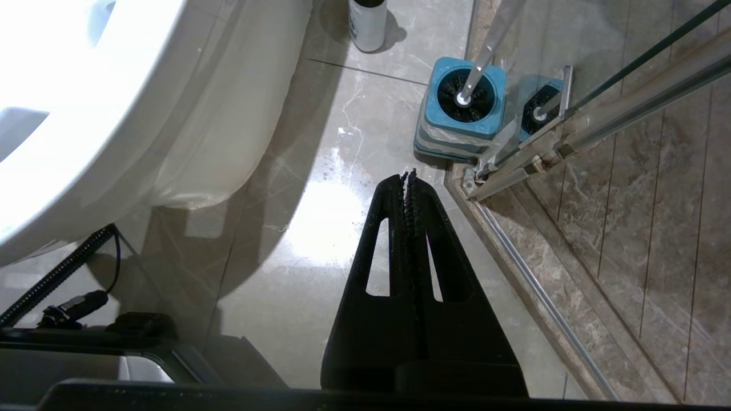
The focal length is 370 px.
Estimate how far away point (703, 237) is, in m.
0.59
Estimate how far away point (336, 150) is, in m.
0.62
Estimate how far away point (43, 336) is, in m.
0.38
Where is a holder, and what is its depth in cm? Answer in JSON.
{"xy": [462, 108], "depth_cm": 48.9}
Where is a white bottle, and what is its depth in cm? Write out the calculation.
Position in the image: (367, 23)
Endpoints: (349, 26), (385, 26)
Apparent span = 385 - 349 = 36 px
Actual span ≈ 5.9 cm
Depth = focal length × actual span / apparent span = 370 × 5.9 / 36 = 60.6 cm
